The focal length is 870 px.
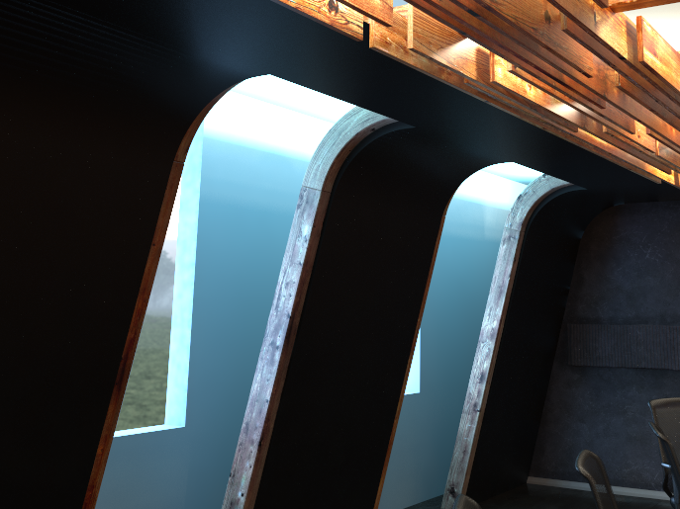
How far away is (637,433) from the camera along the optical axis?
943 centimetres

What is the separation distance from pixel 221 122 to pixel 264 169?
24.5 inches

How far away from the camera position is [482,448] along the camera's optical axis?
8.90 meters

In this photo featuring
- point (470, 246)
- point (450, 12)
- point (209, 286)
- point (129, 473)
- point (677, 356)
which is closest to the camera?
point (450, 12)

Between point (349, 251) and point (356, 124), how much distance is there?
0.99 m

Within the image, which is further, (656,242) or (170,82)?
(656,242)

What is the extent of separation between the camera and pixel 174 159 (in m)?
4.75

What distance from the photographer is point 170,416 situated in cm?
658

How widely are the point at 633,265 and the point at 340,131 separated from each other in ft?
16.5

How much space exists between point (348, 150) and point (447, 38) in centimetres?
221

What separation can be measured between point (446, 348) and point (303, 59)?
609cm

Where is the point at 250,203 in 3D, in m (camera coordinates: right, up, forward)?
(-0.71, 0.42, 7.07)

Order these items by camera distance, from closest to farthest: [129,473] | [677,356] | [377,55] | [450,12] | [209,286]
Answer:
[450,12], [377,55], [129,473], [209,286], [677,356]

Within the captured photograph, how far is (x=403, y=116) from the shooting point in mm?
5255

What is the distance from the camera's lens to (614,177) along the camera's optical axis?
751cm

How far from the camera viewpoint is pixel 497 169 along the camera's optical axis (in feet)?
34.3

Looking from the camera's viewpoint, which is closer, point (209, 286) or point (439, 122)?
point (439, 122)

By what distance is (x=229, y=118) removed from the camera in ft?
22.5

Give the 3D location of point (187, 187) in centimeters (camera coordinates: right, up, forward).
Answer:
(-115, 51, 667)

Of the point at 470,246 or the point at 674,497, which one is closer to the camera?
the point at 674,497

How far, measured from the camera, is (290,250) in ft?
19.6

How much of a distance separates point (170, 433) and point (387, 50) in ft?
12.3

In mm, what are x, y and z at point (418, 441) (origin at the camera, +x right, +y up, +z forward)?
(800, -1855, 9147)
